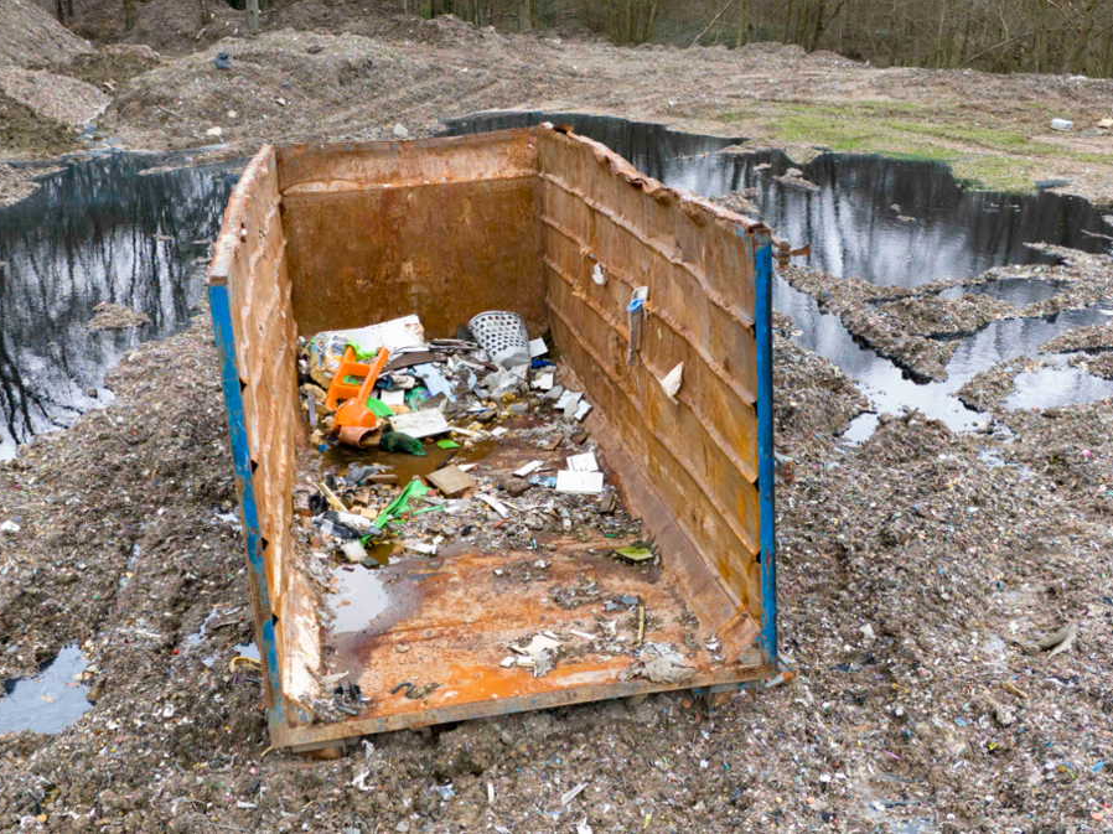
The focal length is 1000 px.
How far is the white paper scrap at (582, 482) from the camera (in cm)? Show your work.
Endpoints: (556, 480), (602, 483)
True size ~ 25.2 cm
Size in pixels = sqrt((602 - 556)**2 + (483 - 480)**2) = 46 px
Distance from the camera = focal length * true size / size in pixels = 1000 * 25.2 / 46 = 547.8 cm
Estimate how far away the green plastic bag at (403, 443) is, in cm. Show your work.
Endpoints: (379, 440), (422, 445)
True size ~ 25.6 cm
Size in pixels = sqrt((422 - 379)**2 + (445 - 440)**2) = 43 px
Distance from the camera = focal length * true size / size in pixels = 1000 * 25.6 / 43 = 595.3 cm
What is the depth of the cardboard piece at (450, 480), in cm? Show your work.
Endpoints: (425, 476), (475, 483)
True size ~ 27.3 cm
Size in pixels = sqrt((475 - 425)**2 + (483 - 476)**2) = 50 px
Distance from the camera = focal length * true size / size in pixels = 1000 * 27.3 / 50 = 546.0 cm
